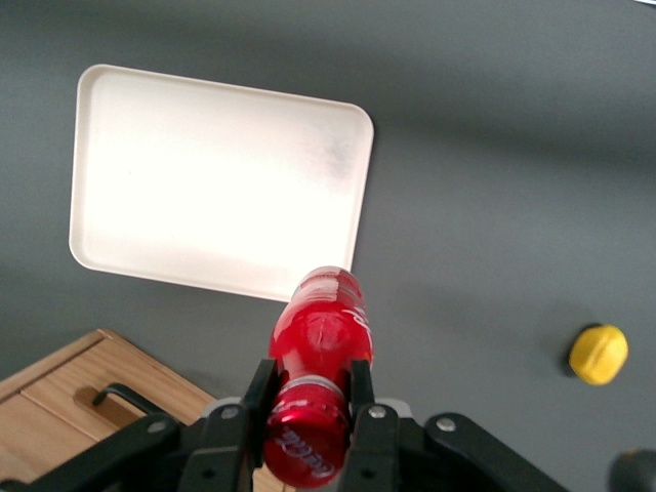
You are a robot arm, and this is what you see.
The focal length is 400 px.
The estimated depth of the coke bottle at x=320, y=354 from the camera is 15.3 cm.
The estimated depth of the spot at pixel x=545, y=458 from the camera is 57.7 cm.
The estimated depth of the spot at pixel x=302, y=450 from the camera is 11.7 cm.
